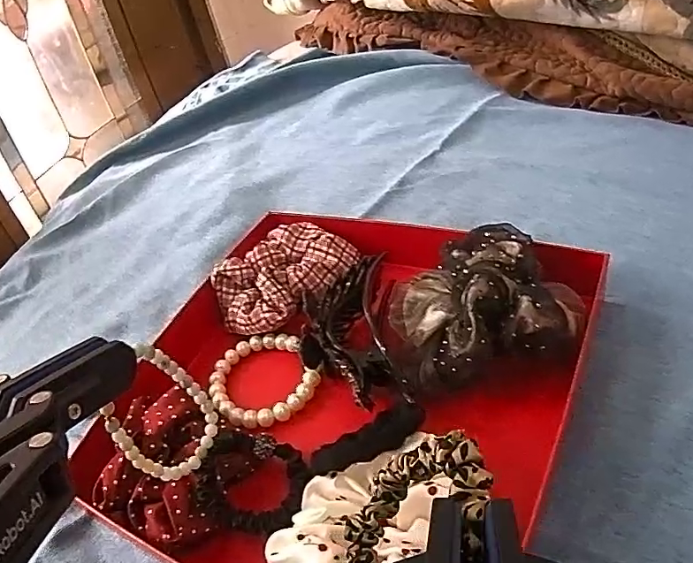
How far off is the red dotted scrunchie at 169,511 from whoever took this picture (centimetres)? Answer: About 22.7 centimetres.
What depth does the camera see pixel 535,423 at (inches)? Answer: About 9.6 inches.
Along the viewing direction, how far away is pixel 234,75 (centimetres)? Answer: About 78.8 centimetres.
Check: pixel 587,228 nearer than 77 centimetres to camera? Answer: Yes.
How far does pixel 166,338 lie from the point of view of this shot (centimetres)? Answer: About 32.2 centimetres.
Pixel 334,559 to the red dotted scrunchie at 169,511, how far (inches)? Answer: About 3.5 inches.
